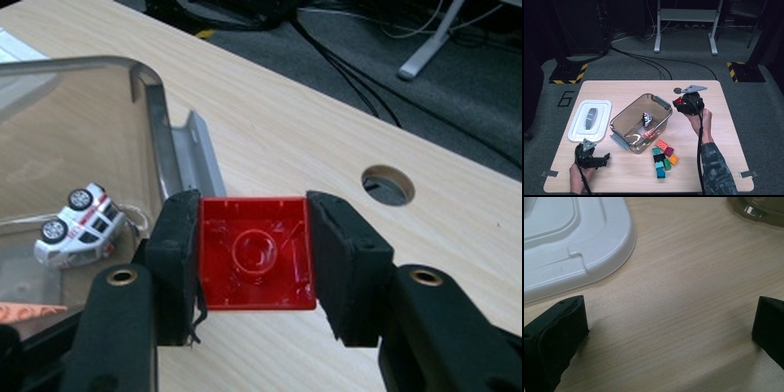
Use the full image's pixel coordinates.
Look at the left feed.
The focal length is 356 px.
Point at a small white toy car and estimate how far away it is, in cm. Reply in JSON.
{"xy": [78, 226], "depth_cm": 23.9}
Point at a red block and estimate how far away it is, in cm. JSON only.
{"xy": [255, 252], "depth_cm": 9.9}
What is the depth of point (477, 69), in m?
1.562
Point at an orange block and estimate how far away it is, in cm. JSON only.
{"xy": [12, 314], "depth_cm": 22.2}
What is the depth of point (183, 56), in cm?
44.1
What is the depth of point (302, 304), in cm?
9.4
